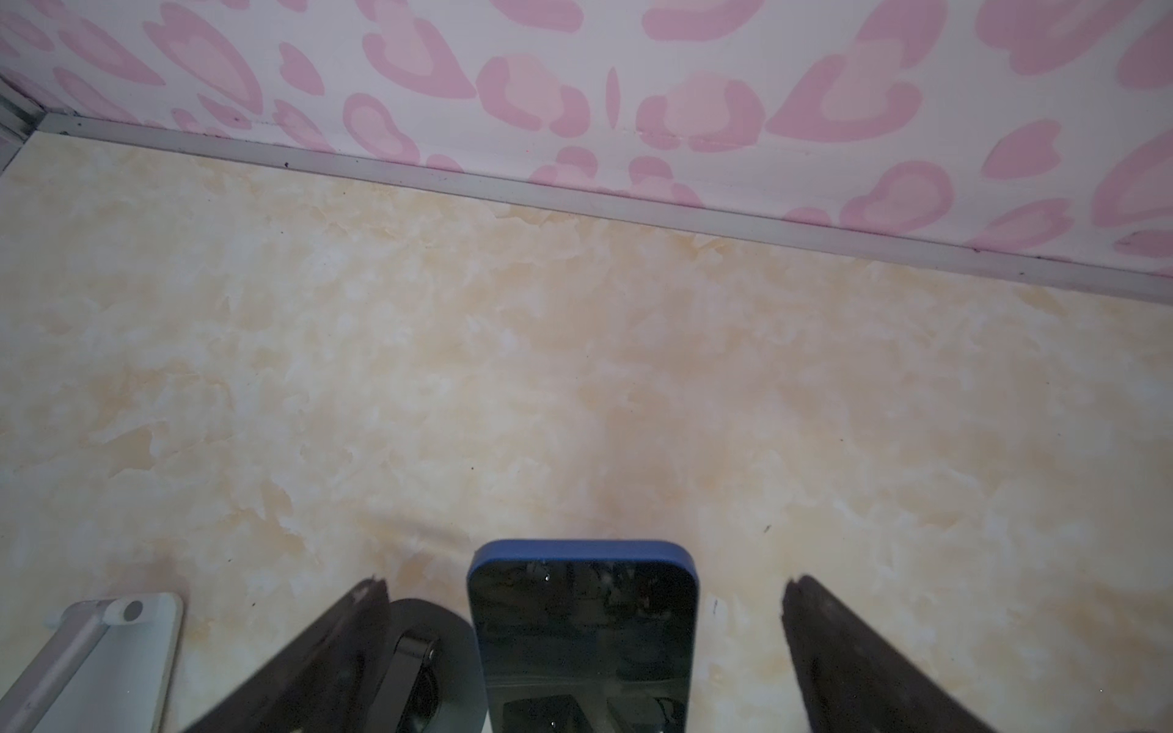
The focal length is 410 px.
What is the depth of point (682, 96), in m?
0.24
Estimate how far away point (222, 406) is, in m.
0.28
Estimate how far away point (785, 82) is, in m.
0.22
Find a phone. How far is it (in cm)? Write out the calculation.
Position in the image: (584, 609)
Endpoints: (476, 636), (694, 636)
Span in the image = 694 - 476 = 218 px
Actual span ≈ 7.1 cm
Depth = focal length × actual span / span in the image = 410 × 7.1 / 218 = 13.4 cm
